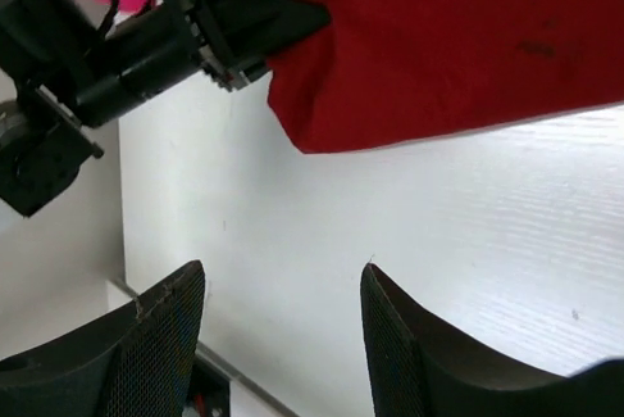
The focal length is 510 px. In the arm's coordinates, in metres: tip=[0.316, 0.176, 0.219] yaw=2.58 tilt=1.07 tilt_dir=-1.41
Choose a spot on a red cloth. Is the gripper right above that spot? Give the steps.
Red cloth: at (482, 14)
Spot straight below the gripper: (578, 207)
Offset right in the picture ≈ -0.056 m
Offset up in the picture ≈ 0.109 m
Picture right, in the arm's axes = (cos(yaw), sin(yaw)) = (cos(2.58), sin(2.58)) = (-0.846, 0.533)
Picture up, in the arm's axes = (-sin(yaw), cos(yaw)) = (-0.533, -0.846)
Move = offset right · picture right + offset up · picture up = -0.056 · (-0.846, 0.533) + 0.109 · (-0.533, -0.846) = (-0.011, -0.122) m
New position = tip + move = (0.316, 0.176) + (-0.011, -0.122) = (0.305, 0.054) m
Distance to move = √((-0.011)² + (-0.122)²) = 0.122 m
Lined up (within 0.02 m)? 0.122 ≥ 0.02, so no
